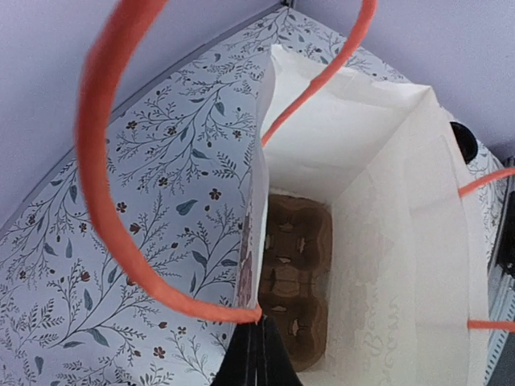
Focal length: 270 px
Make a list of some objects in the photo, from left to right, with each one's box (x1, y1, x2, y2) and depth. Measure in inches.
brown cardboard cup holder: [259, 195, 332, 372], 13.5 in
black cylindrical object: [451, 121, 479, 164], 16.9 in

